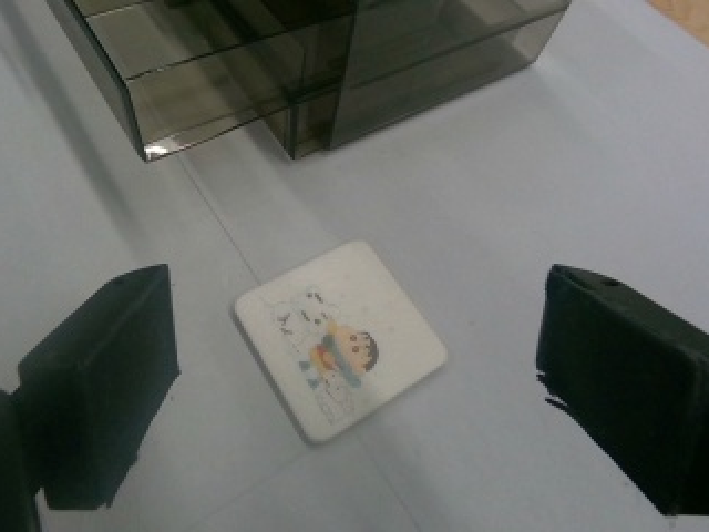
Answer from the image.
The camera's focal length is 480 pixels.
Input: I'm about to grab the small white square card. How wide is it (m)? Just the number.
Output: 0.057
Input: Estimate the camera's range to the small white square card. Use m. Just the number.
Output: 0.168
